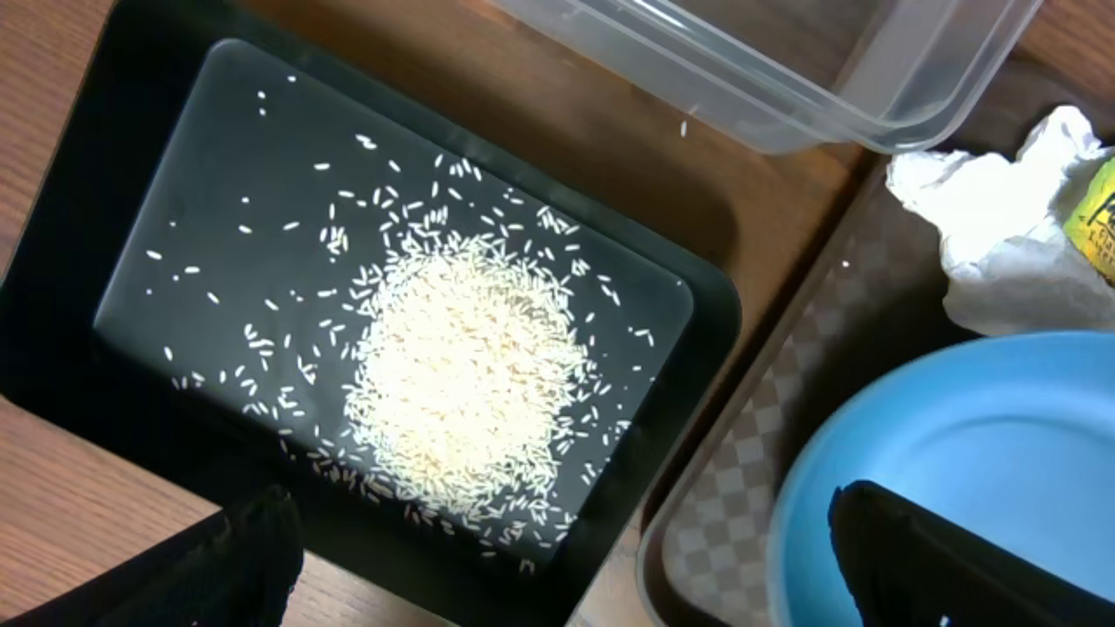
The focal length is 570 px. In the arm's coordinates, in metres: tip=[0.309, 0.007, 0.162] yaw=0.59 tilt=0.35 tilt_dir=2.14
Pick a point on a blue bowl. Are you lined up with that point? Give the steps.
Blue bowl: pixel (978, 432)
Spot straight below the gripper: (557, 347)
Error right in the image ≈ 0.195 m
Error up in the image ≈ -0.036 m
Image right, in the arm's axes = (cos(yaw), sin(yaw)) = (cos(0.59), sin(0.59)) = (0.831, 0.556)
Image up, in the arm's axes = (-sin(yaw), cos(yaw)) = (-0.556, 0.831)
Move = error right × image right + error up × image up = 0.195 × (0.831, 0.556) + (-0.036) × (-0.556, 0.831) = (0.182, 0.079) m
New position = tip + move = (0.309, 0.007) + (0.182, 0.079) = (0.491, 0.086) m
Length of the move = √(0.182² + 0.079²) = 0.198 m
Lined up (within 0.02 m)? 0.198 ≥ 0.02, so no
